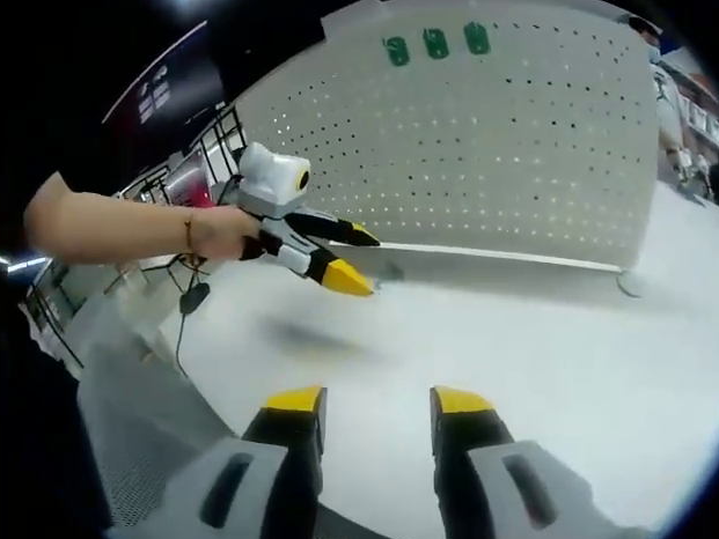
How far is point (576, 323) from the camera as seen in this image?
19.4cm

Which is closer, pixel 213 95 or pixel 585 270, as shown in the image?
pixel 585 270

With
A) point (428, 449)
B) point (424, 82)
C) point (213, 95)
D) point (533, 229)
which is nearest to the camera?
point (428, 449)

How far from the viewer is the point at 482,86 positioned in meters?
0.200

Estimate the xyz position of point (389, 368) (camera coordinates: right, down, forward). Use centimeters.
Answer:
(3.1, 10.4, 24.0)

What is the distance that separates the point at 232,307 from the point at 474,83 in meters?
0.528

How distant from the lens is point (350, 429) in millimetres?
193

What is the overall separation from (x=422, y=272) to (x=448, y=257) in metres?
0.054

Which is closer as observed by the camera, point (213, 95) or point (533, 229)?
point (533, 229)

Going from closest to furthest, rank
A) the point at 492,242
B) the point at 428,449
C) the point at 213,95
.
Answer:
the point at 428,449
the point at 492,242
the point at 213,95

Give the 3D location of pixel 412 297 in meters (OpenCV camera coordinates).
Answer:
(0.070, 0.038, 0.317)

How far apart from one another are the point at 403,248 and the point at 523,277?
0.682 ft

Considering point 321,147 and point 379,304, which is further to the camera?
point 321,147

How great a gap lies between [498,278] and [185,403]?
1.595 ft

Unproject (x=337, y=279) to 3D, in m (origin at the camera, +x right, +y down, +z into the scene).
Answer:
(-0.020, 0.009, 0.220)

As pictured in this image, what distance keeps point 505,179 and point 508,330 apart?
0.188 meters

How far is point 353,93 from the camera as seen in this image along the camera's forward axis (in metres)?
0.285

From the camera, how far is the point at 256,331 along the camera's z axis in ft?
1.140

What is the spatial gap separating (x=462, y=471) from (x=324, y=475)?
0.181 meters

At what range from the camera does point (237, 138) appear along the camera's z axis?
4.291m

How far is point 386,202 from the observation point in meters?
0.381

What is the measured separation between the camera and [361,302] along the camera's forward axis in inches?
13.33

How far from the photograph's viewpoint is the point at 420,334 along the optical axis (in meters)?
0.264
